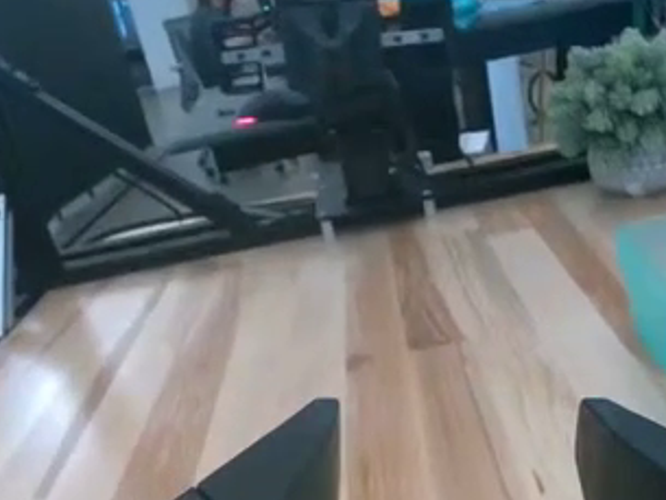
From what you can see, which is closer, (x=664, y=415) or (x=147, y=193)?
(x=664, y=415)

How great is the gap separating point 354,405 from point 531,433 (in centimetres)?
11.5

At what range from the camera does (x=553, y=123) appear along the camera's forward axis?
667mm

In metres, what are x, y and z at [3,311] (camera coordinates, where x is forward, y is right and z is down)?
(0.703, -0.315, 0.060)

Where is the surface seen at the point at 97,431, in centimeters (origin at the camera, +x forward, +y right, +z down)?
(47.1, -15.4, 12.0)

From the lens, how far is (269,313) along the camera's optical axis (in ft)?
1.964

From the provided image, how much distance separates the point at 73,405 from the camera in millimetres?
514

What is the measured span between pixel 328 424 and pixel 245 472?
19 mm

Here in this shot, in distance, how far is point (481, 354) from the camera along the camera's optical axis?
0.457 metres

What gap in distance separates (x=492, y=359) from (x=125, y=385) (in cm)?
26.8

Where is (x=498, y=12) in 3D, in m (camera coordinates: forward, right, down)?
(1.135, 0.266, -0.377)

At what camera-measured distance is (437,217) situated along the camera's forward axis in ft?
2.439

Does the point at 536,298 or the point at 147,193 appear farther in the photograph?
the point at 147,193

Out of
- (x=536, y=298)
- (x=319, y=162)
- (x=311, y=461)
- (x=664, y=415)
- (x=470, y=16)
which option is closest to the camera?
(x=311, y=461)

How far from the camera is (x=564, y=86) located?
0.658m

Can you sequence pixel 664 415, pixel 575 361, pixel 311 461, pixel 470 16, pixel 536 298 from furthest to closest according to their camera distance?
pixel 470 16 → pixel 536 298 → pixel 575 361 → pixel 664 415 → pixel 311 461

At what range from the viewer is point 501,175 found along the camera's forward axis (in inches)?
29.89

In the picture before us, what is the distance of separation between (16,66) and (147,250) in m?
0.226

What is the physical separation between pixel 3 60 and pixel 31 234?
0.175 meters

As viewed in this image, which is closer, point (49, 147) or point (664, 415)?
point (664, 415)

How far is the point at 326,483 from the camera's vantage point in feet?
0.287

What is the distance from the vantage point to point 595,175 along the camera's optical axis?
0.680 m

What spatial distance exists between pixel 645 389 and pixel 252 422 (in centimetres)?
23.4
